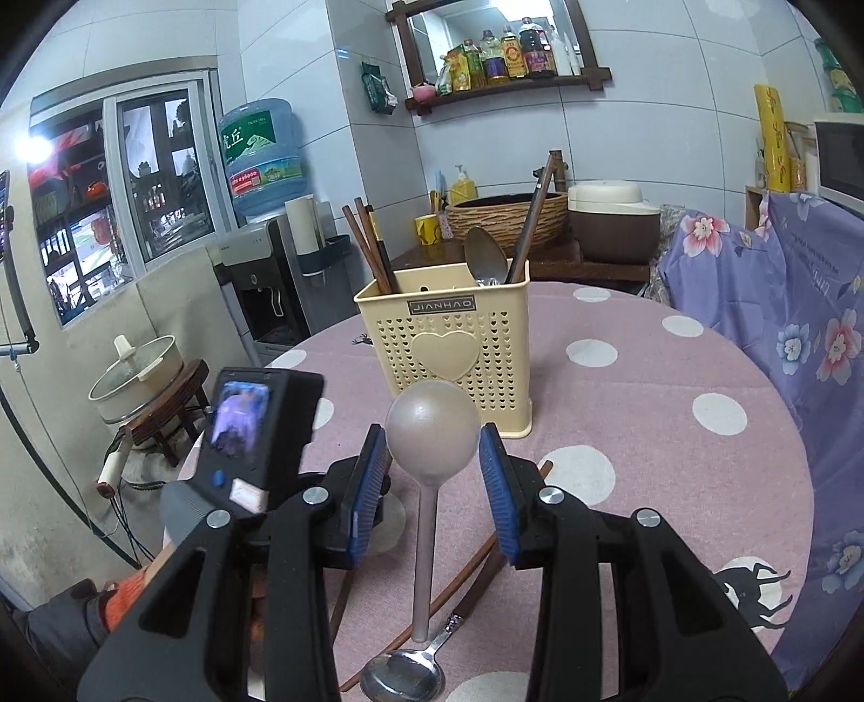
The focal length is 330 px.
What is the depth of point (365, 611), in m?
0.18
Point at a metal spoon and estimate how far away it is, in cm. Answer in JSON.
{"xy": [486, 254], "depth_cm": 27.6}
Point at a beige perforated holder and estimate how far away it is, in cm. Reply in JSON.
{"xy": [446, 346], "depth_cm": 27.3}
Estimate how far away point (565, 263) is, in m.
0.74
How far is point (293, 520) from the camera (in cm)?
6.7
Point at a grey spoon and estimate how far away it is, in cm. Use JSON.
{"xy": [432, 427], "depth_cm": 11.7}
